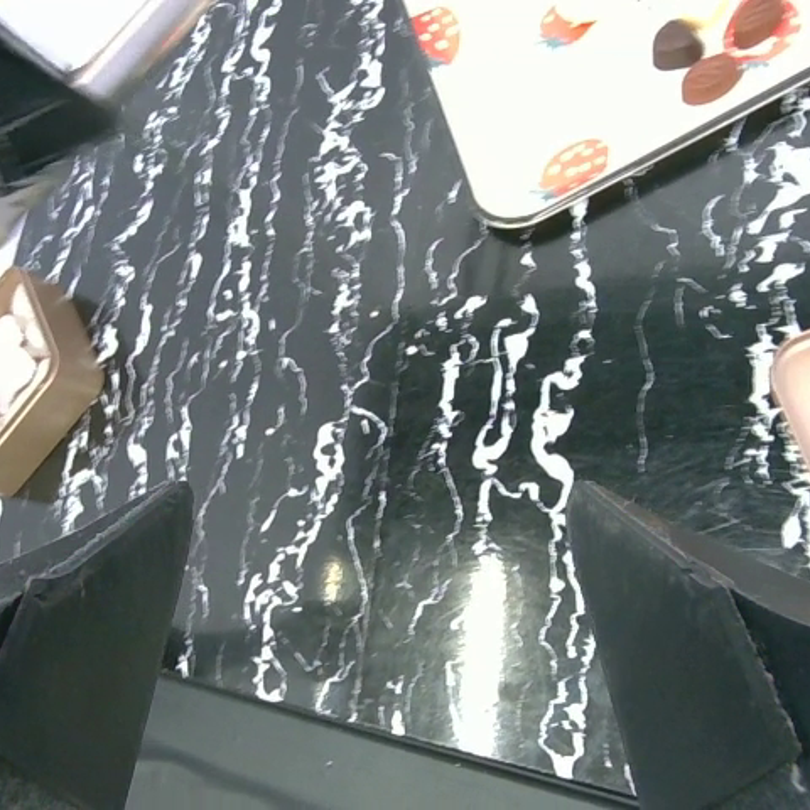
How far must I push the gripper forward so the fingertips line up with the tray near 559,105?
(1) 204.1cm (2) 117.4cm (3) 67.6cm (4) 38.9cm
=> 4
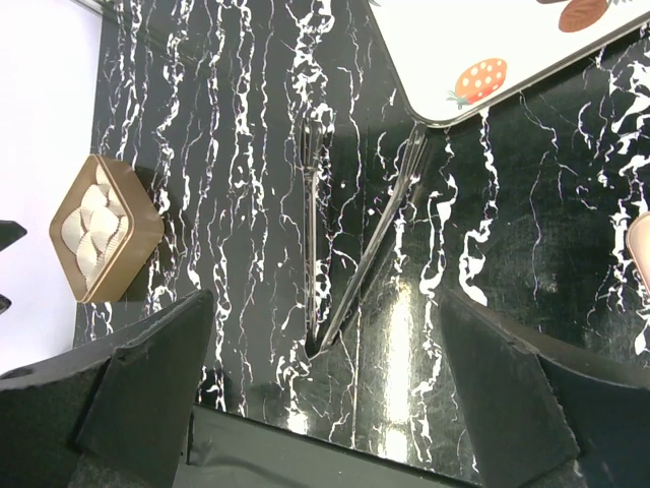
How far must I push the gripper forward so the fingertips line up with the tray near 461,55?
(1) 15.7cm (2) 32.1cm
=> 2
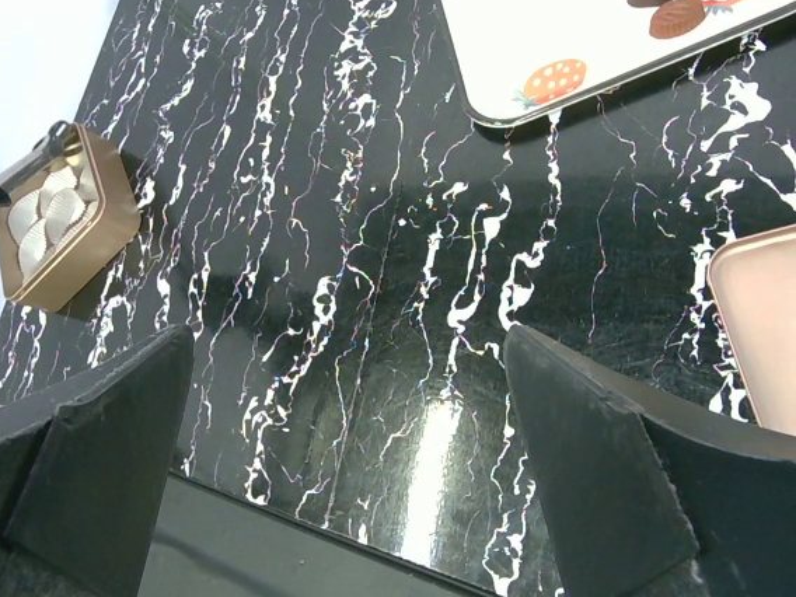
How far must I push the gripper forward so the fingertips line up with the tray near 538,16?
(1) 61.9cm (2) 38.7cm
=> 2
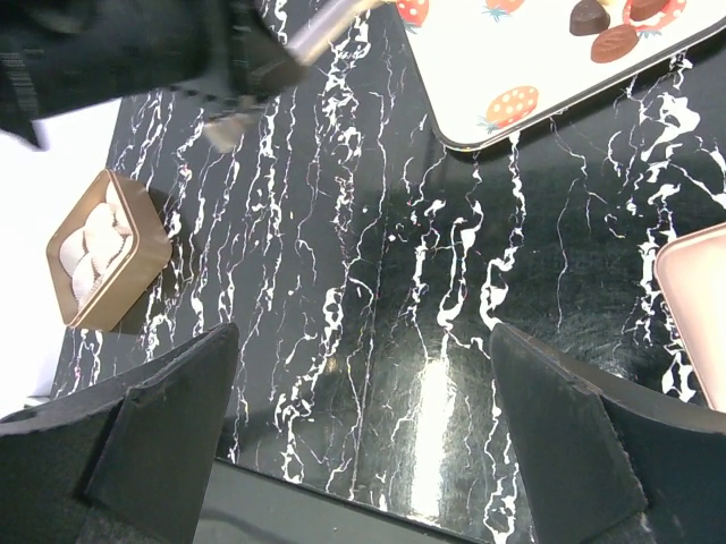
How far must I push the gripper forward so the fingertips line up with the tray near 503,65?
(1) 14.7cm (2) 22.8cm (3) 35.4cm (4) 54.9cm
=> 3
